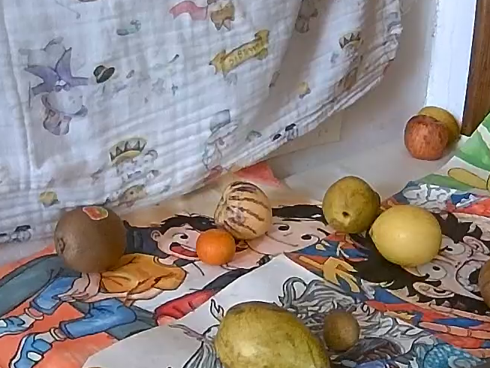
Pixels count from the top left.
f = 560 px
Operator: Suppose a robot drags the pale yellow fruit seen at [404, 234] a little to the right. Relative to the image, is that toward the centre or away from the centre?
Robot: away from the centre
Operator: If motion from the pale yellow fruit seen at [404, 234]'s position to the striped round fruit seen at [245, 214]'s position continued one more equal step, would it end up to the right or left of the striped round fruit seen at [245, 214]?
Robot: left
